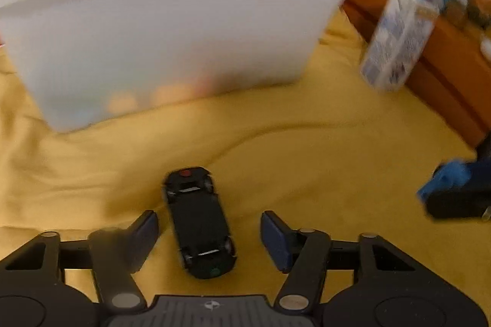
Q1. Take the black toy car at (208,254) as the reference point: in the frame, is the yellow cloth at (324,151) up or down from it?
A1. up

Q2. Which direction must the yellow cloth at (324,151) be moved, horizontally, to be centred in the photograph?
A2. left

Q3. The white plastic bin at (119,7) is fixed in place; which horizontal direction should the black toy car at (208,254) be shifted to reach it?
A3. left

Q4. Along the camera's depth axis, is the black toy car at (208,254) farther or closer than the yellow cloth at (324,151)?
A4. closer

Q5. If the yellow cloth at (324,151) were pushed to the white plastic bin at (119,7), would it move closer to the viewer or farther from the viewer?
A5. closer

Q6. On screen, is the white plastic bin at (119,7) positioned down or up compared with the yellow cloth at (324,151)?
A6. up

Q7. Looking at this image, is the black toy car at (208,254) narrow enough for a gripper whose fingers open to 1.8 inches? Return a boolean.
A7. true

